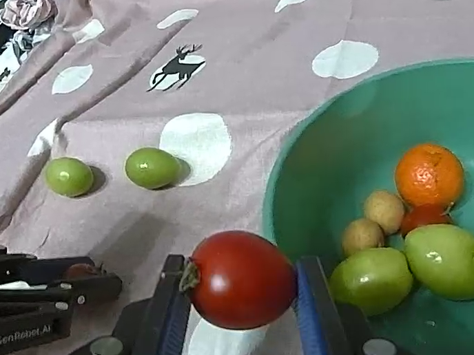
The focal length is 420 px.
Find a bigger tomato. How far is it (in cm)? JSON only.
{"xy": [242, 279], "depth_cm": 10.5}
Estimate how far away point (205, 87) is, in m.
0.437
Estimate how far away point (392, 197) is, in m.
0.243
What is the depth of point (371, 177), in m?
0.260
